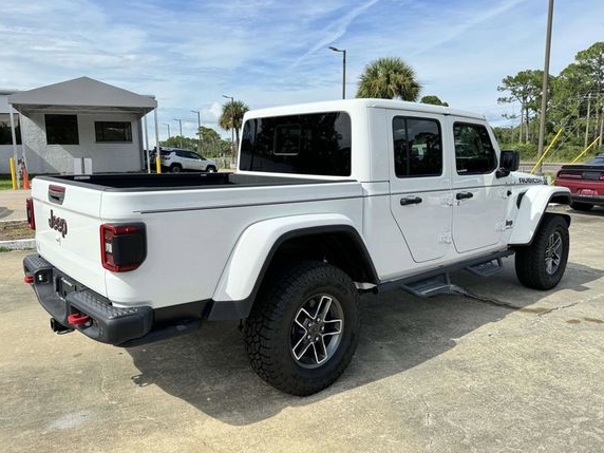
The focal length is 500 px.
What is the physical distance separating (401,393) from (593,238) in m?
7.49

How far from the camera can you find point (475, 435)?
284 cm

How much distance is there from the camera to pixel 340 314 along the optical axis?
3448 millimetres

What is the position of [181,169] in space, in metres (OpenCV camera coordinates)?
(-6.70, -3.15, 27.39)

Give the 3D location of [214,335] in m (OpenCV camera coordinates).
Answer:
(-0.75, 0.94, 4.26)

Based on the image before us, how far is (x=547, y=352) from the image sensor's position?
4.01 metres

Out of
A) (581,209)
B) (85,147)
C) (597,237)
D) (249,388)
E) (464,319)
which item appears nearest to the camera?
(249,388)

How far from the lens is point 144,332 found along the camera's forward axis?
8.48ft

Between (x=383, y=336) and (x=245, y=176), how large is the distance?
1.94 metres

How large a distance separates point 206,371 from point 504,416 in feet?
6.62

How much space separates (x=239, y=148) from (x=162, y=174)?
2.65ft

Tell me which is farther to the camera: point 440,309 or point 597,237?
point 597,237

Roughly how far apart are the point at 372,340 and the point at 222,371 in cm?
133

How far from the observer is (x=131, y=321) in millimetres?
2523

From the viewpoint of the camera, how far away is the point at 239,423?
2.94 meters

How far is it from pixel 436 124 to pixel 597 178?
28.4ft

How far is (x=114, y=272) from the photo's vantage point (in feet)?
8.37

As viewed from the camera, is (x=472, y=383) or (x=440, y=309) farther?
(x=440, y=309)

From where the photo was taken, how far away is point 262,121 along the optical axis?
460 cm

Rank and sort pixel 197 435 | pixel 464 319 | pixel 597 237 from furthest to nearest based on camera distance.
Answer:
pixel 597 237 > pixel 464 319 > pixel 197 435

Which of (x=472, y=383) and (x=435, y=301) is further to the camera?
(x=435, y=301)

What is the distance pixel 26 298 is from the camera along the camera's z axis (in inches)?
205

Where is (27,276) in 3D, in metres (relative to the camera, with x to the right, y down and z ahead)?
(-2.03, 0.37, 3.63)
